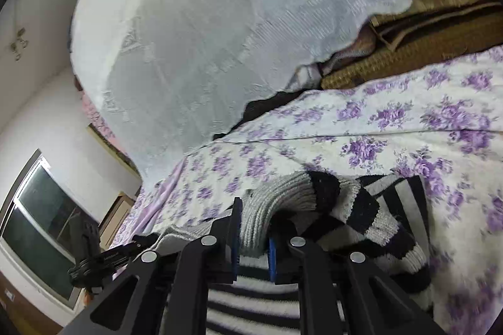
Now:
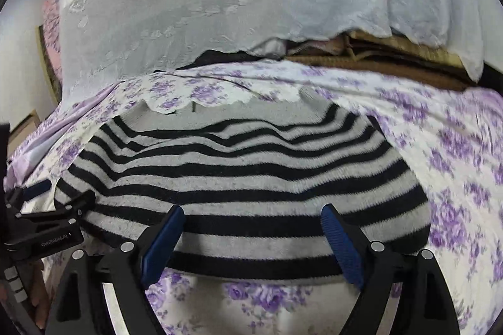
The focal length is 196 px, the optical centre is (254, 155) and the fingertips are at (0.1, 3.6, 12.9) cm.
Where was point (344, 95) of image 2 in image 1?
[388, 139]
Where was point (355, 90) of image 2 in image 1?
[399, 130]
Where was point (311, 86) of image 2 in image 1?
[352, 137]
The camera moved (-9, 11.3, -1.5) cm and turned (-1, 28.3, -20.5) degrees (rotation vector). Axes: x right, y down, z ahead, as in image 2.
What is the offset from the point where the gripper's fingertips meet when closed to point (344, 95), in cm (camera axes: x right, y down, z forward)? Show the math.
Same point in image 1: (388, 139)
Lens distortion: too large to triangulate
Depth by eye ≈ 27.2 cm
Right of the camera ≈ 14.0 cm
Down from the camera ≈ -9.3 cm
From the fingertips = (right, down, depth) - fingertips = (14.0, -9.3, 27.2) - (0.1, 3.6, 12.9) = (13.9, -12.9, 14.3) cm
Between the fingers? no
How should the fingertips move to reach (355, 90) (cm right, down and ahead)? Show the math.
Same point in image 1: (399, 130)
Lens distortion: too large to triangulate
Depth by eye ≈ 26.6 cm
Right of the camera ≈ 16.0 cm
Down from the camera ≈ -10.1 cm
From the fingertips = (right, down, depth) - fingertips = (16.0, -10.1, 26.6) - (0.1, 3.6, 12.9) = (15.9, -13.7, 13.7) cm
Between the fingers? no
